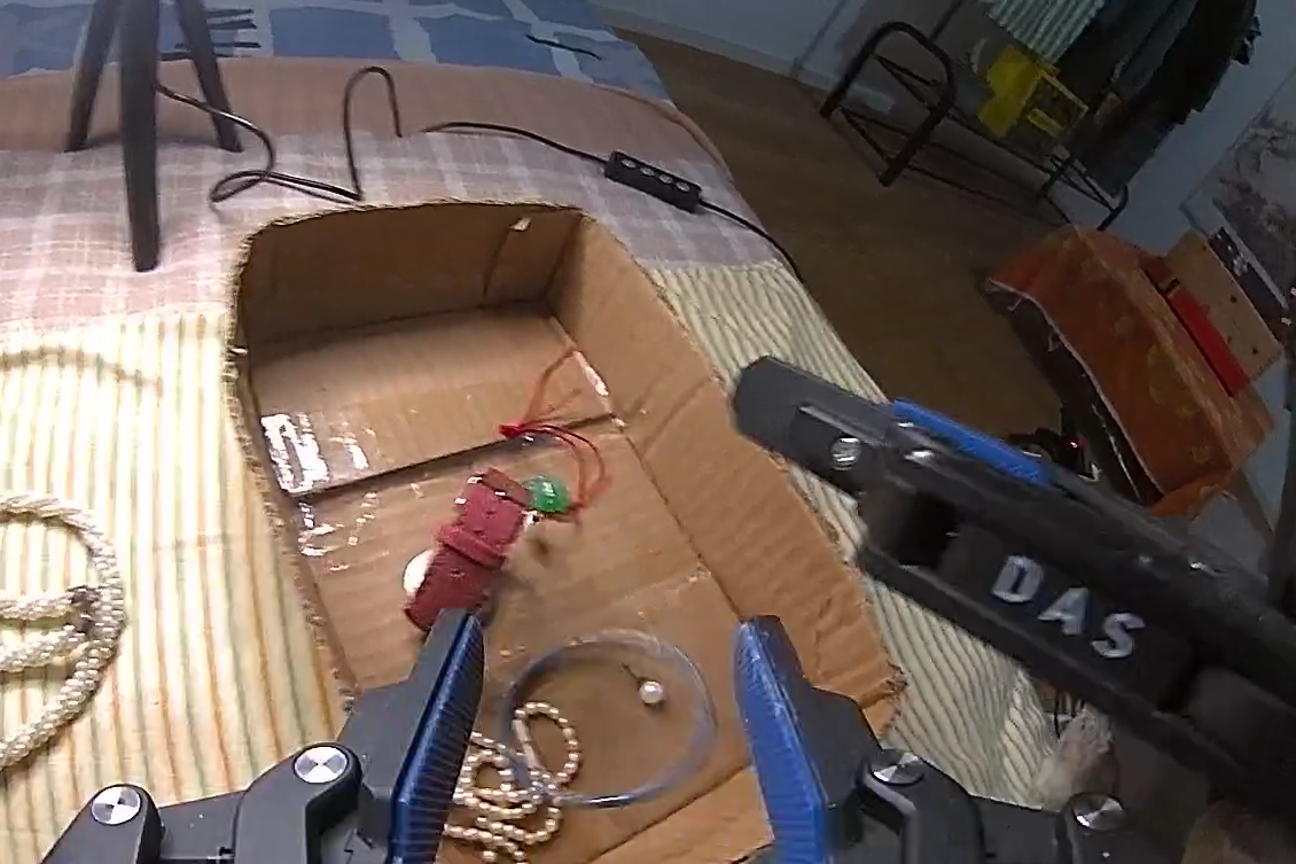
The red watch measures 21 mm across.
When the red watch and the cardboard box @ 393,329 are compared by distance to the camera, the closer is the red watch.
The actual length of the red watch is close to 53 mm.
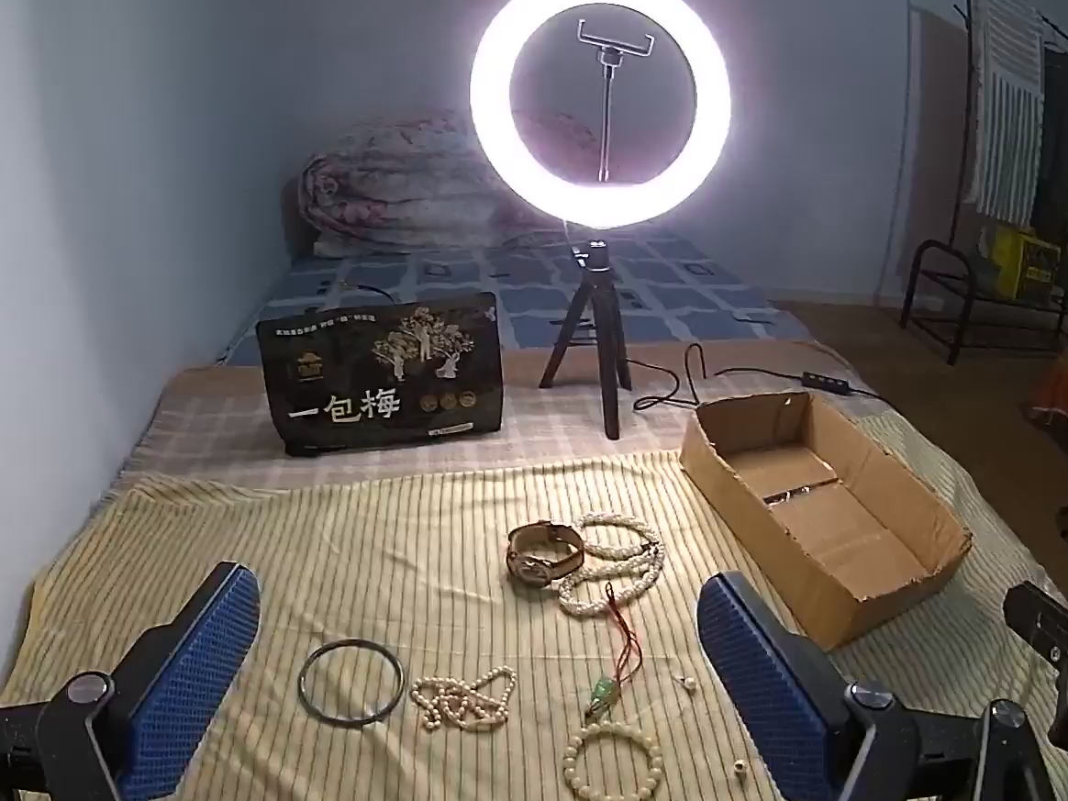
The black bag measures 142 mm across.
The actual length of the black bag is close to 236 mm.
